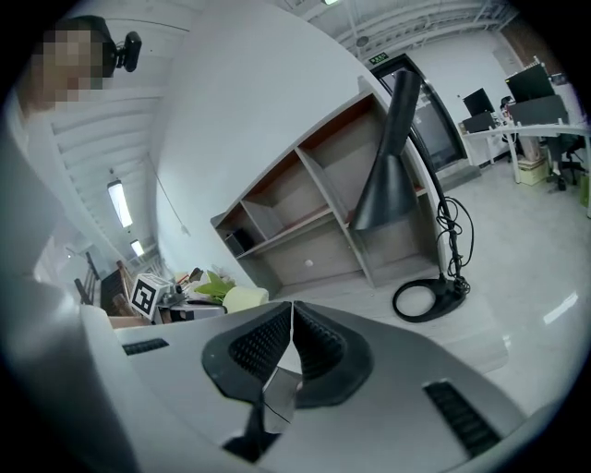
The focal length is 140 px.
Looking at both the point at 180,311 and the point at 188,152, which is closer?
the point at 180,311

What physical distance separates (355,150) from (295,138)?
9.17 inches

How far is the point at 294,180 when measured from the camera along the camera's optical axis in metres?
0.56

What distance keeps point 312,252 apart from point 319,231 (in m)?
0.12

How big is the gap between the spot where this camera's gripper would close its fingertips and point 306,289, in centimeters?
66.2

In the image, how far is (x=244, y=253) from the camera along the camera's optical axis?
0.71 meters

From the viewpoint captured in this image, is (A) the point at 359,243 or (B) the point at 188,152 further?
(B) the point at 188,152

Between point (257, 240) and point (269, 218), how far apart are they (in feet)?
0.73

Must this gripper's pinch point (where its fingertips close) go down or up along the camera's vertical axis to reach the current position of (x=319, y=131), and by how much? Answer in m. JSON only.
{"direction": "up", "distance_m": 0.341}

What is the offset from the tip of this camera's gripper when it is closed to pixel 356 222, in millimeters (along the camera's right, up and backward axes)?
(133, 78, -167)

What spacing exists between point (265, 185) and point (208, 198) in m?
0.62

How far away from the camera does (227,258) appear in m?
1.18

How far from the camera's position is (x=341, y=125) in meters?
0.36

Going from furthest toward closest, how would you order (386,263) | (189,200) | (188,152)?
(189,200)
(188,152)
(386,263)

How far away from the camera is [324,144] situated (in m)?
0.44

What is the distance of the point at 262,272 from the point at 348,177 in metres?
0.71

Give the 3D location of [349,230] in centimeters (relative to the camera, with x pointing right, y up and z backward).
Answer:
(17.0, 1.3, -42.5)

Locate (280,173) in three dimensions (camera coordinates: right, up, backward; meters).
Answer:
(-0.062, 0.247, -0.535)

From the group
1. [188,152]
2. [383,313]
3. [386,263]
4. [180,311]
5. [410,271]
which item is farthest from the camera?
[188,152]

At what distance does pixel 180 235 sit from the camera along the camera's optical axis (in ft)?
5.27

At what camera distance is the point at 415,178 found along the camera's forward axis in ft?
0.98

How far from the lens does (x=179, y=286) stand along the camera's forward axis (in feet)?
0.81

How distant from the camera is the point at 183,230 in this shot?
1471 millimetres

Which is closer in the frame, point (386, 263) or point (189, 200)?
point (386, 263)

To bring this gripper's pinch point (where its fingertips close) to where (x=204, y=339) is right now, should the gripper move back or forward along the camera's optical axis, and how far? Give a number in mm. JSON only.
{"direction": "back", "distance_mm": 62}

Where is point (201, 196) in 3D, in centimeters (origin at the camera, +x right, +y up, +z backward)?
(-73.1, 29.8, -95.0)

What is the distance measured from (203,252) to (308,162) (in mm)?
1566
